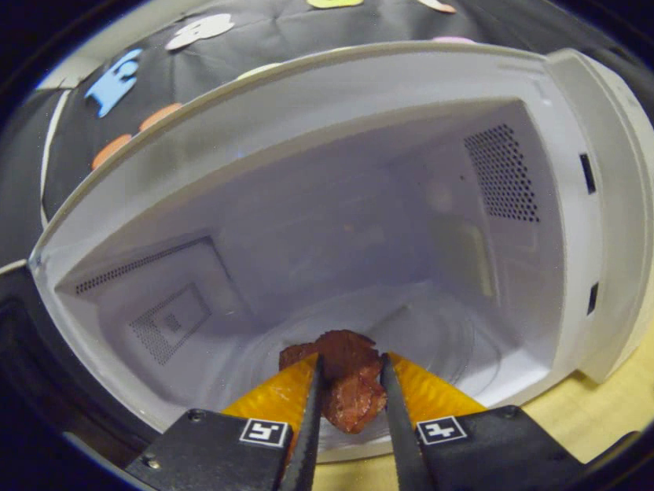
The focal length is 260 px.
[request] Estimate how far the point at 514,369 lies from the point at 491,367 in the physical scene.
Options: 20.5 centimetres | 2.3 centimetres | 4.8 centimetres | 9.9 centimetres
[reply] 2.3 centimetres
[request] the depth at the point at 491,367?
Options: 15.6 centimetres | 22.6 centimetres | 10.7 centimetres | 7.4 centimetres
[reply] 15.6 centimetres
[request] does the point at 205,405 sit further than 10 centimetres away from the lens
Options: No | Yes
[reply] Yes
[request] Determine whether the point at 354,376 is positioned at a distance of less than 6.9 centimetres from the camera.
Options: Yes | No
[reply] No
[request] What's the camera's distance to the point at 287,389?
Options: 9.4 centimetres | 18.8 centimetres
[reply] 9.4 centimetres
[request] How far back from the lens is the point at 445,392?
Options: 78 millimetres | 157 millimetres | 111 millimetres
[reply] 78 millimetres
